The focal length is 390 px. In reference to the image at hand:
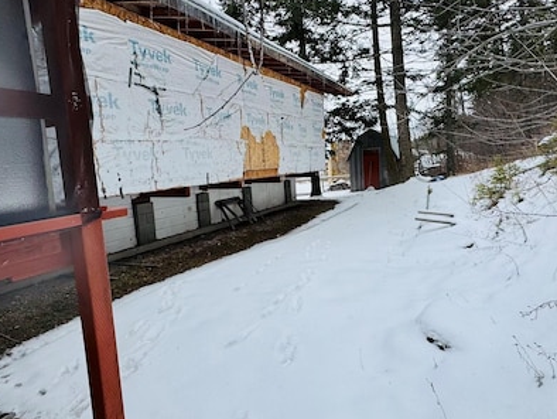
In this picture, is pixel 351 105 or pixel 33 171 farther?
pixel 351 105

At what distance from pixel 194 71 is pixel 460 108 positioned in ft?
29.9

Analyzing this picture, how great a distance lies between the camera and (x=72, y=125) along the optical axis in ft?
6.10

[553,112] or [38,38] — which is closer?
[38,38]

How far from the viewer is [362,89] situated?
15.1 metres

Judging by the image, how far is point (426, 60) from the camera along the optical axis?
124 inches

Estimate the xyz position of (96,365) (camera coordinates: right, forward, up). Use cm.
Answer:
(-97, 208, -83)

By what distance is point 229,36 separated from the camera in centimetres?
614

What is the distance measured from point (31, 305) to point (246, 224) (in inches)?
240

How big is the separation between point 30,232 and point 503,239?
5.00 meters

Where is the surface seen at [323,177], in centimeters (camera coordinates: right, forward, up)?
(294, 2577, 215)

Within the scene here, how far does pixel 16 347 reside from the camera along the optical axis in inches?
173

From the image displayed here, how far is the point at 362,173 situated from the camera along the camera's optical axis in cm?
1877

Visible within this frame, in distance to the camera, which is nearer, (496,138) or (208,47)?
(496,138)

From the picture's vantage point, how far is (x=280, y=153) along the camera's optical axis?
8.72 m

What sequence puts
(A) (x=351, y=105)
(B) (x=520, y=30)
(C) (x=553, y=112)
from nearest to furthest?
(B) (x=520, y=30) < (C) (x=553, y=112) < (A) (x=351, y=105)

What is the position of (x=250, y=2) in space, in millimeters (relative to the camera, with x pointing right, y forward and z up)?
(-918, 12851, 6897)

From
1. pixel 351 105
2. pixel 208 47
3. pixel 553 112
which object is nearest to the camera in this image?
pixel 553 112

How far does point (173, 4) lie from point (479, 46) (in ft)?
13.0

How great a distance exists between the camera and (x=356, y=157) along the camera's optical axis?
18.8 metres

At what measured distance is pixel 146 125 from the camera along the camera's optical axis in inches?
204

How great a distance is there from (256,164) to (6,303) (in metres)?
4.75

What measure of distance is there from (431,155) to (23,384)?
1848 centimetres
